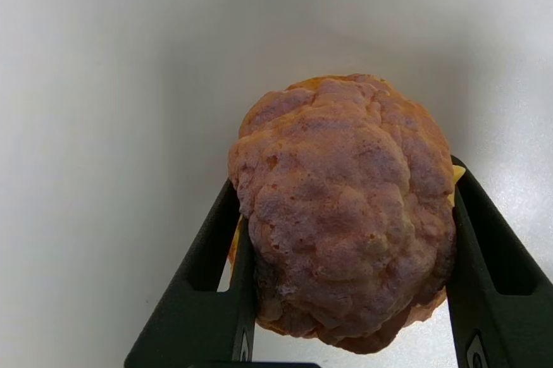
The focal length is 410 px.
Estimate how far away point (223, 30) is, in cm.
13.3
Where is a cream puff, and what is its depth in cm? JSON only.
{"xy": [344, 212], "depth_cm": 9.6}
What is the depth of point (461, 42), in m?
0.136
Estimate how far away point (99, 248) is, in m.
0.153
